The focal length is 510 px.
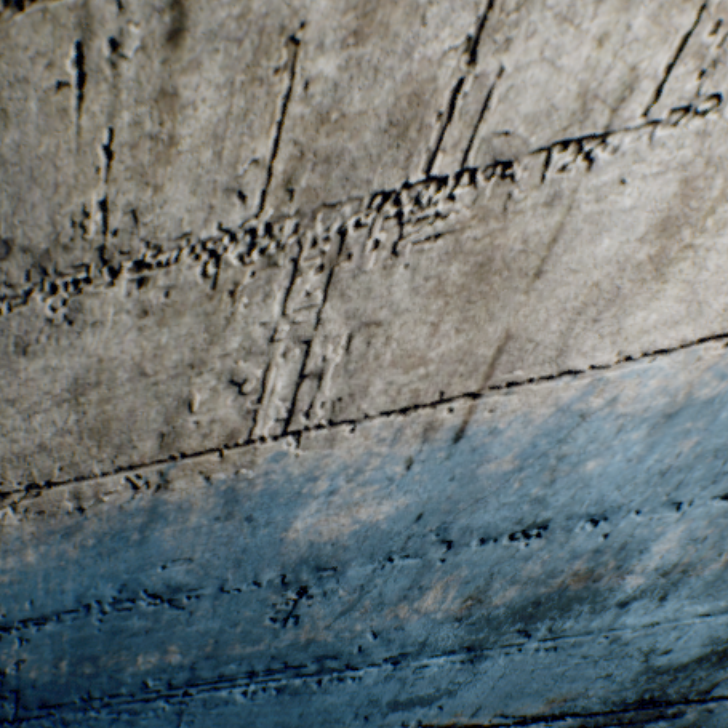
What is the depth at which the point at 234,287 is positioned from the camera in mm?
676

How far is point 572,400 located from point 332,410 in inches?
13.3

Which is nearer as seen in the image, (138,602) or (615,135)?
(615,135)

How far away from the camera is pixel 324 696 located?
3.35 feet

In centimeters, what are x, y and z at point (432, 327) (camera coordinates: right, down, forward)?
(9, -5, 67)

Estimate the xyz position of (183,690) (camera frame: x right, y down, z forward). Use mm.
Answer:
(-364, 668, 1050)

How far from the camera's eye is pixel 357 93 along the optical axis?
57cm

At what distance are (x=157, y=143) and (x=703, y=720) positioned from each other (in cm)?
140

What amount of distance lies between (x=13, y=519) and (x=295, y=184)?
73 centimetres

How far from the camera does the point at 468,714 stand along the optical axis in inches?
39.6

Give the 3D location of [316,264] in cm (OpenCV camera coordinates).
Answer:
(-6, -12, 65)

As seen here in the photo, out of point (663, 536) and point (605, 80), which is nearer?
point (605, 80)

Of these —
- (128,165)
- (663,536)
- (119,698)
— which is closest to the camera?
(128,165)

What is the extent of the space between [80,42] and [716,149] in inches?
26.7

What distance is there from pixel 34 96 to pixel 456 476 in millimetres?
685

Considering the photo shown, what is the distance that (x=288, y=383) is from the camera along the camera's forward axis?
73 centimetres

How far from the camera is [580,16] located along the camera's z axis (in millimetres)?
512

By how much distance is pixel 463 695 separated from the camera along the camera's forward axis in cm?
98

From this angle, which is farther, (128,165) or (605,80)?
(128,165)

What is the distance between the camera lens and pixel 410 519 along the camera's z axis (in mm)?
805

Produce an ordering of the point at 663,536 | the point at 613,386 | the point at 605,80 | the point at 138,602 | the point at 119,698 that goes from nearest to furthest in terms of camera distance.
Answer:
the point at 605,80 < the point at 613,386 < the point at 663,536 < the point at 138,602 < the point at 119,698

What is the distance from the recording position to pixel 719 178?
56 cm

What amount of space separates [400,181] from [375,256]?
3.6 inches
